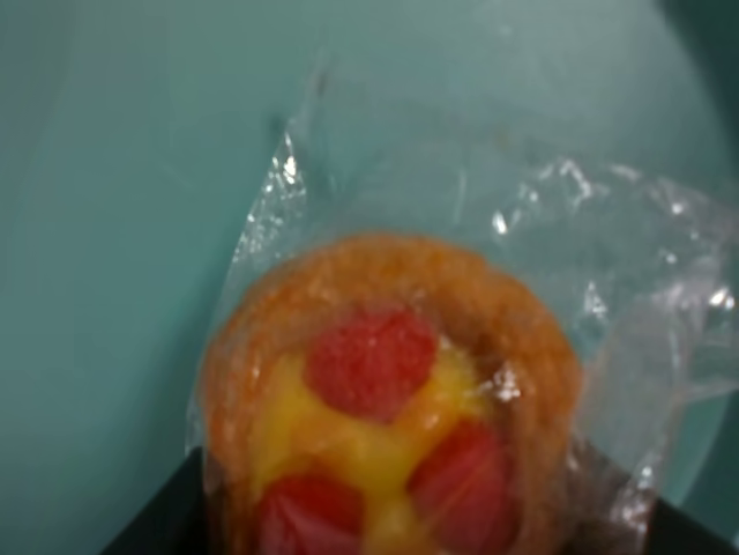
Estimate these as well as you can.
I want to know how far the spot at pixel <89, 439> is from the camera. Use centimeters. approximately 14.0 cm
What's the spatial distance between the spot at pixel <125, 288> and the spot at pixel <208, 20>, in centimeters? approximately 5.5 cm
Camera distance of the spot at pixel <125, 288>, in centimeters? approximately 14.0 cm
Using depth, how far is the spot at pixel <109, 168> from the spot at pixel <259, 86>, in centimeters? approximately 3.4 cm
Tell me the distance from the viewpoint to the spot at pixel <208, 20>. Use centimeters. approximately 13.9 cm
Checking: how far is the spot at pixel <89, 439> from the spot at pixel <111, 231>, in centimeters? approximately 4.1 cm
